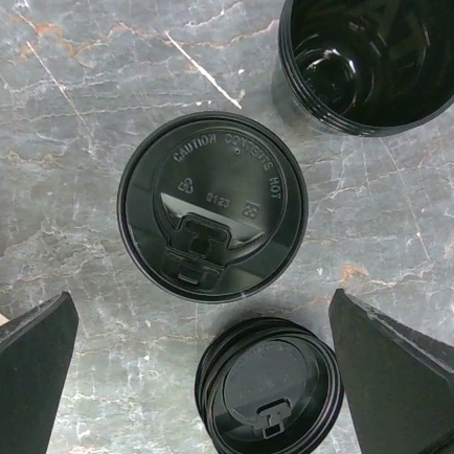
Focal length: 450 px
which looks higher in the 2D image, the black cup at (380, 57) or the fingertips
the black cup at (380, 57)

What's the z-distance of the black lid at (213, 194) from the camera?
204 mm

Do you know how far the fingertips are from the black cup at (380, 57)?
206 mm

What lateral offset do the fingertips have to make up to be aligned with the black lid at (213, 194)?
5 mm to the right

